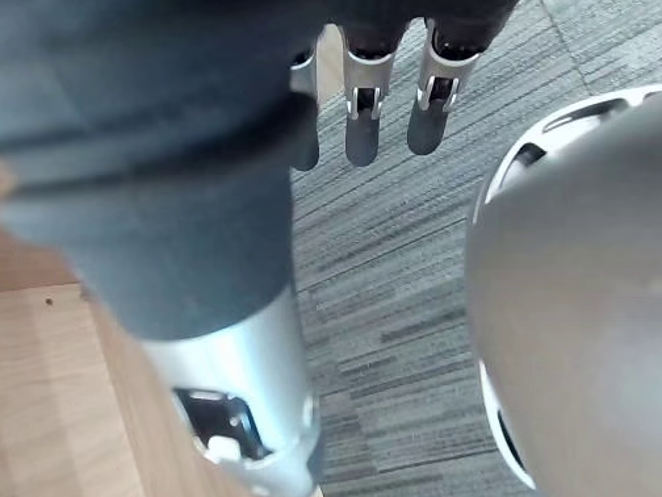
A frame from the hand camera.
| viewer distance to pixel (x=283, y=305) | 0.053 m. |
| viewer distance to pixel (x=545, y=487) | 0.114 m. |
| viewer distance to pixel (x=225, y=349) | 0.046 m. |
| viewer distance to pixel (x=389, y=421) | 0.635 m. |
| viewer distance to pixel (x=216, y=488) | 0.688 m. |
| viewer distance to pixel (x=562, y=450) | 0.102 m. |
